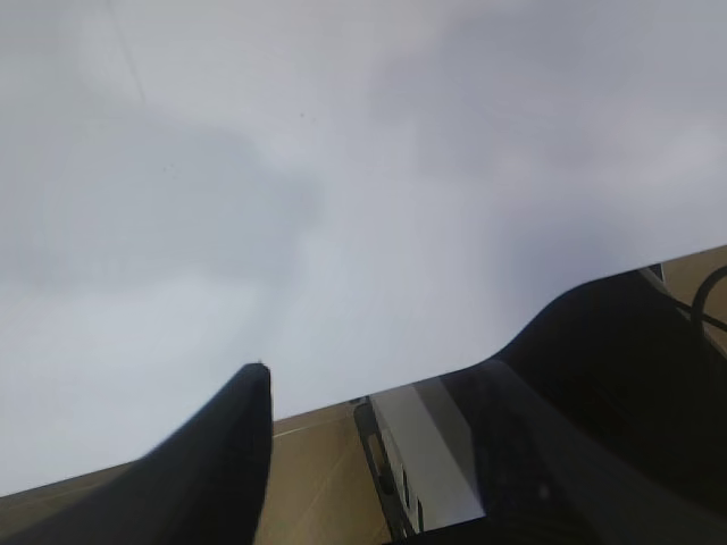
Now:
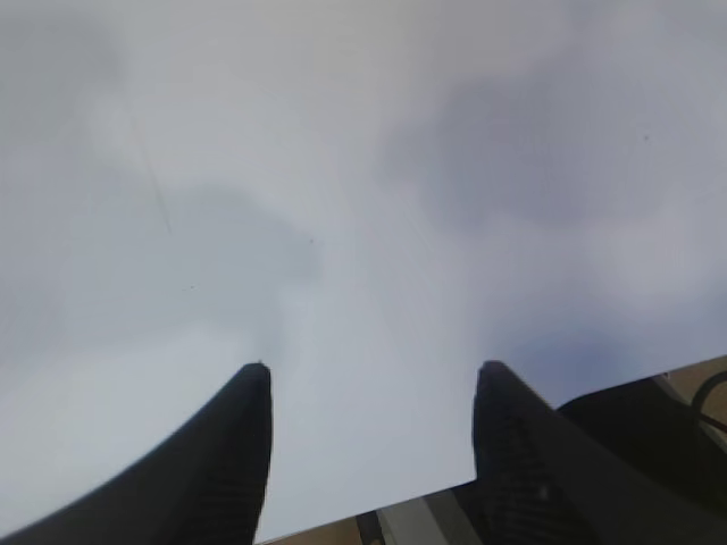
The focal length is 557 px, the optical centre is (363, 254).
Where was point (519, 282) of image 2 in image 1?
[523, 170]
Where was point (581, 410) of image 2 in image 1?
[579, 303]
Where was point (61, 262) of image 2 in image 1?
[32, 145]
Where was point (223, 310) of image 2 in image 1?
[208, 199]
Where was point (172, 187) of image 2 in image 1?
[146, 62]
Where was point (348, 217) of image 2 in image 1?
[340, 98]
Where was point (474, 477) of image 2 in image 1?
[468, 368]
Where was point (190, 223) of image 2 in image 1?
[168, 102]
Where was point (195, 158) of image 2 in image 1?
[170, 28]
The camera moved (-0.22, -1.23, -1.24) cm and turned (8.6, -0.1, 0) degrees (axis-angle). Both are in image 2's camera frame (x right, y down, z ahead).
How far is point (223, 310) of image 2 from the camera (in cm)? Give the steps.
In image 1: (208, 199)
Lens distortion: small
Without the rotation = (208, 199) rotated by (-8.6, 0.1, 0) degrees = (210, 283)
Disparity in y = 283 - 310 = -27 px
Pixels from centre = 283 - 254 = 29 px
Depth = (focal length * move down - pixels from centre * move ahead) / disparity = (557 * (-1.23) - 29 * (-1.24)) / (-27) = (-685.11 - (-35.96)) / (-27) = -649.15 / (-27) = 24.0 cm
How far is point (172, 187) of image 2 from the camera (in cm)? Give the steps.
In image 1: (146, 62)
Lens distortion: small
Without the rotation = (146, 62) rotated by (-8.6, 0.1, 0) degrees = (155, 152)
Disparity in y = 152 - 187 = -35 px
Pixels from centre = 152 - 254 = -102 px
Depth = (focal length * move down - pixels from centre * move ahead) / disparity = (557 * (-1.23) - (-102) * (-1.24)) / (-35) = (-685.11 - 126.48) / (-35) = -811.59 / (-35) = 23.2 cm
